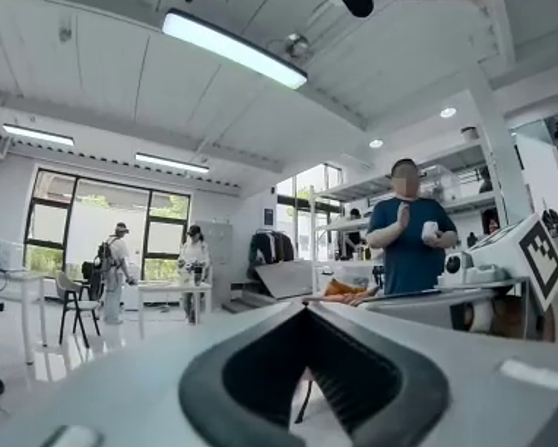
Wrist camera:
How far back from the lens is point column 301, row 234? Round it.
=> 6.7 m
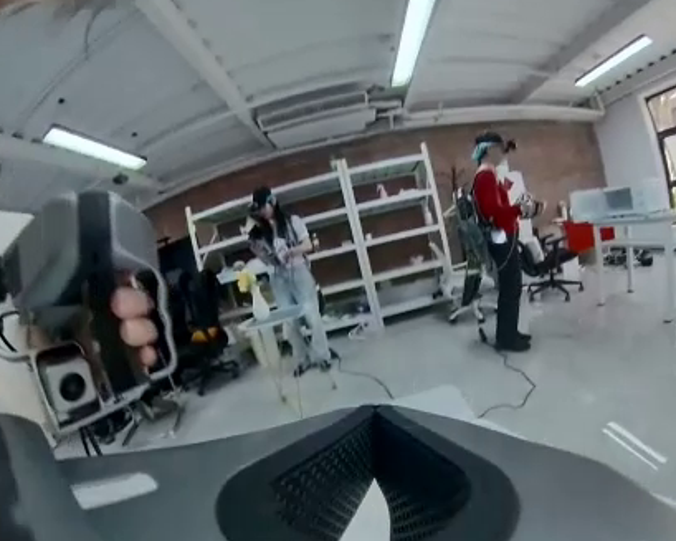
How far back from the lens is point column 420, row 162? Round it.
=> 3.0 m
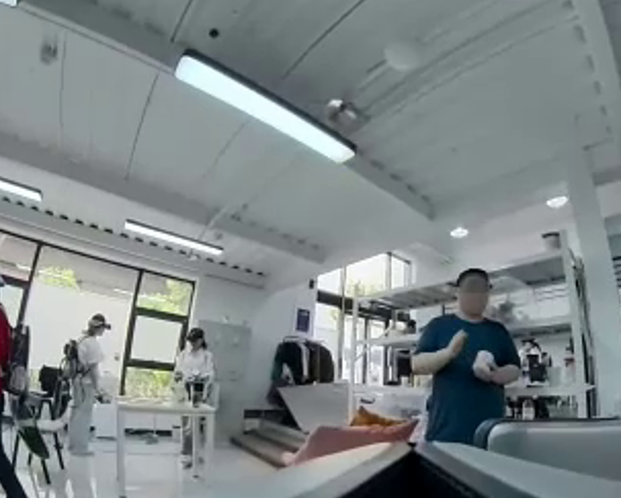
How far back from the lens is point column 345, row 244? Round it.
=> 4.4 m
